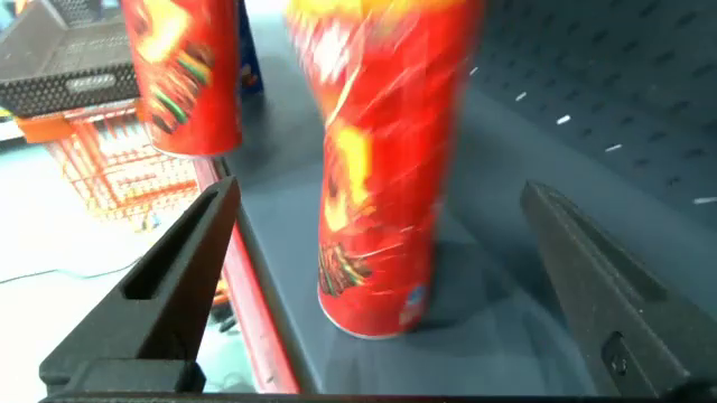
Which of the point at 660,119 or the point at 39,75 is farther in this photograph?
the point at 39,75

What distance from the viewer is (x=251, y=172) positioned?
1.045 feet

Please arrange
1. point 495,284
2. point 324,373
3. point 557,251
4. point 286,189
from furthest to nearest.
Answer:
1. point 286,189
2. point 495,284
3. point 324,373
4. point 557,251

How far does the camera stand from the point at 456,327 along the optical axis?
220 millimetres

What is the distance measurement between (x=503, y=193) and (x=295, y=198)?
16.9 centimetres

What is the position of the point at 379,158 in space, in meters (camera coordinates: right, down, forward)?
(0.008, -0.015, 0.136)

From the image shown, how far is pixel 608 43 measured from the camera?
0.27m

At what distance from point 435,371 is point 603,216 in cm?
18.6

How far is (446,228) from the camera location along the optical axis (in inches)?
10.85

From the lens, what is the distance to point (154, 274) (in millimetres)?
84

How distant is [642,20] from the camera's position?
0.25 m

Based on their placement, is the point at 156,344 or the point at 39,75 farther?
the point at 39,75

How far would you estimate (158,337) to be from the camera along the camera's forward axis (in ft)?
0.23

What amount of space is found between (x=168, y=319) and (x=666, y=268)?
0.998 feet

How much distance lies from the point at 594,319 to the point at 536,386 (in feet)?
0.45

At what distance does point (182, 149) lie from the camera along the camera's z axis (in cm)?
25.6

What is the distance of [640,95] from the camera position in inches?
10.52

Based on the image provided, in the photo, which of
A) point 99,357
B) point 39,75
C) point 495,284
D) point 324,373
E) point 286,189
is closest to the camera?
point 99,357

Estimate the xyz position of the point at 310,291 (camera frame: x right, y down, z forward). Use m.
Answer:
(-0.030, 0.057, 0.235)

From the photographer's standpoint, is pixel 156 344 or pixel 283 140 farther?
pixel 283 140

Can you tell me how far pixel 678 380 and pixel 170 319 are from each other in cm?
9.5

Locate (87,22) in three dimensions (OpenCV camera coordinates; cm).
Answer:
(-69.6, -45.9, 95.1)

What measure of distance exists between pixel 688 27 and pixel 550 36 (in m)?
0.10
